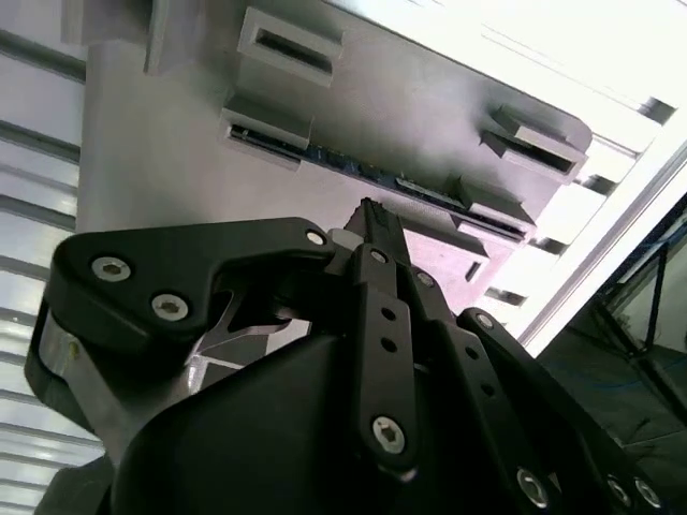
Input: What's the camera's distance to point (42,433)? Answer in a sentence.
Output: Point (42,433) sits 316mm from the camera.
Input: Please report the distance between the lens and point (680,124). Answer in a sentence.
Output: Seen from the camera, point (680,124) lies at a depth of 199mm.
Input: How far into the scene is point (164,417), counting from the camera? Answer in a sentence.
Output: Measured from the camera, point (164,417) is 61mm away.
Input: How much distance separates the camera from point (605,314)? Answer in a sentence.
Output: The estimated depth of point (605,314) from the camera is 1160mm.
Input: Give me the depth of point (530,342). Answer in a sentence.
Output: In this image, the depth of point (530,342) is roughly 276mm.
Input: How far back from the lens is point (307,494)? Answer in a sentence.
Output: The depth at point (307,494) is 59mm.
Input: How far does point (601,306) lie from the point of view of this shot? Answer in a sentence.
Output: The distance between the lens and point (601,306) is 1178mm.
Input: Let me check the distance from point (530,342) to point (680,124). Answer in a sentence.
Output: Point (530,342) and point (680,124) are 146mm apart.
